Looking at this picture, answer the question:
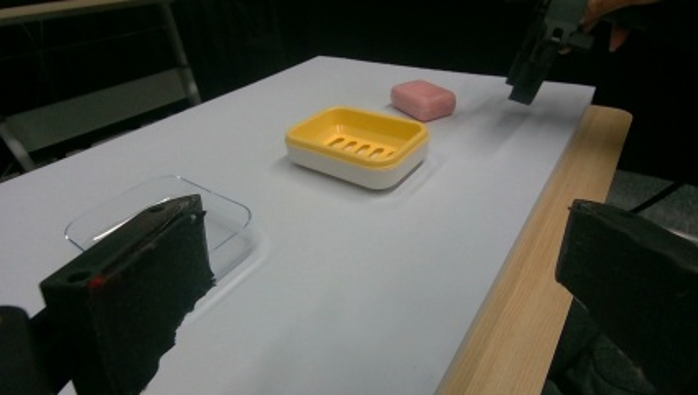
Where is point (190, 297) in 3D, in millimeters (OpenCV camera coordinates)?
(-36, 23, 82)

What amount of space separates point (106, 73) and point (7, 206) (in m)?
1.896

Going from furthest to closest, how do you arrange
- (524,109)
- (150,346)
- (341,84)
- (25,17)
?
(25,17) > (341,84) > (524,109) > (150,346)

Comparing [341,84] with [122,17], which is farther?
[122,17]

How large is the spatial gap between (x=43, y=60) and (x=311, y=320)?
216.1 cm

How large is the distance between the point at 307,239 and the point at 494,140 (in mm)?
240

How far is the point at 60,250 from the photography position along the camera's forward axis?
0.297m

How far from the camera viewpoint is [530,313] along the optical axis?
0.759ft

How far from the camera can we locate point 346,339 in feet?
0.683

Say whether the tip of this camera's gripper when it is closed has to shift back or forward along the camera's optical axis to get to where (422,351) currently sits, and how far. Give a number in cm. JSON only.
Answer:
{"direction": "forward", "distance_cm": 8.5}

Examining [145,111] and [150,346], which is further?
[145,111]

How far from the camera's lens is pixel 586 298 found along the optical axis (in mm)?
82

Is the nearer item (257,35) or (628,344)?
(628,344)

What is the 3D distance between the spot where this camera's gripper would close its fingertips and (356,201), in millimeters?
206

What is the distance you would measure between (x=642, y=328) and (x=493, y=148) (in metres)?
0.333

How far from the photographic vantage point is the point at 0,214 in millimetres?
349

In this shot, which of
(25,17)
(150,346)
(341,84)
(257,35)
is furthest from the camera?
(257,35)

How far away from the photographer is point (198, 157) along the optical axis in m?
0.415

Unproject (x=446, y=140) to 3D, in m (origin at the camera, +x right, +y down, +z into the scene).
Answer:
(0.109, -0.064, 0.399)

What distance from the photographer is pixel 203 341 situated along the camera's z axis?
0.704ft

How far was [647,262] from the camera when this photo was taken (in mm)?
66

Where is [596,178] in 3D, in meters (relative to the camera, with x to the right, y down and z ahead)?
(0.241, -0.019, 0.345)

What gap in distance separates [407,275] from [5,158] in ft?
6.709

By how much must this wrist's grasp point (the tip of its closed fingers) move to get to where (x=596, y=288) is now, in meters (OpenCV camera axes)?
(0.046, 0.013, -0.034)

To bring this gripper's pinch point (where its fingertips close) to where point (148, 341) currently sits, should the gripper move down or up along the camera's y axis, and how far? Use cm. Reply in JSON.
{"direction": "down", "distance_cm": 2.0}

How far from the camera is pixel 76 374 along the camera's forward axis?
0.057 meters

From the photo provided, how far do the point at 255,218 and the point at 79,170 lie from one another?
259 mm
